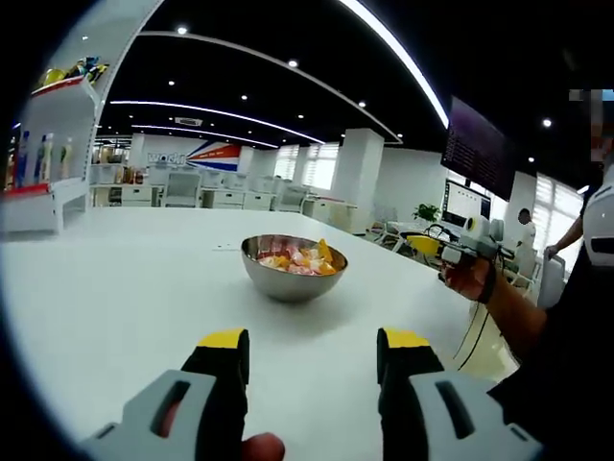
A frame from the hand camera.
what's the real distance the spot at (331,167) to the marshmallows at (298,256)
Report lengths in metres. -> roughly 5.51 m
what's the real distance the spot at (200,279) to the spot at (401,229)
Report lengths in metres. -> roughly 2.25 m
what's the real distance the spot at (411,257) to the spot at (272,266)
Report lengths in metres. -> roughly 2.36 m
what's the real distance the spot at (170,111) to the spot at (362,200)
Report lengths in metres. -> roughly 6.05 m
